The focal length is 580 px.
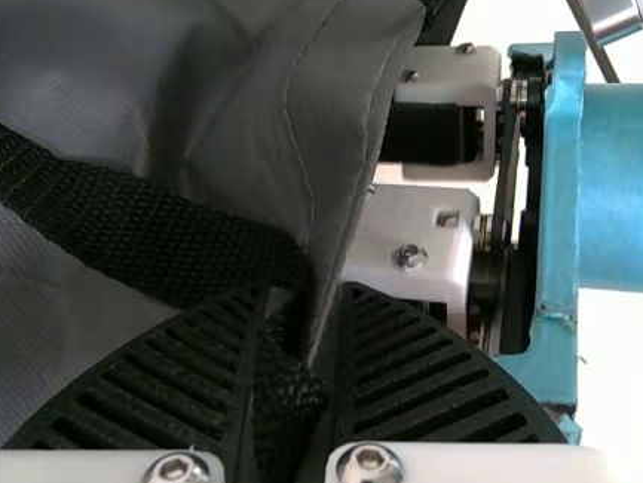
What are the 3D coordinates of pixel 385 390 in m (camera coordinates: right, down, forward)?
(0.010, 0.023, 0.091)

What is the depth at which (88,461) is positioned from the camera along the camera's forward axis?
73mm

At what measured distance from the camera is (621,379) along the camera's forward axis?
15.84 inches

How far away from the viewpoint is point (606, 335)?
1.342ft

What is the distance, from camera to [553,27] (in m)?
0.488

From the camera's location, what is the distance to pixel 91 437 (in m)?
0.079

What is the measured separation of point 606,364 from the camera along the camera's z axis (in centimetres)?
40.1

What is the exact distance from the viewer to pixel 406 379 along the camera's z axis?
92mm

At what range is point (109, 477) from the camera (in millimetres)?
71

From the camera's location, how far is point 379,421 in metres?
0.085
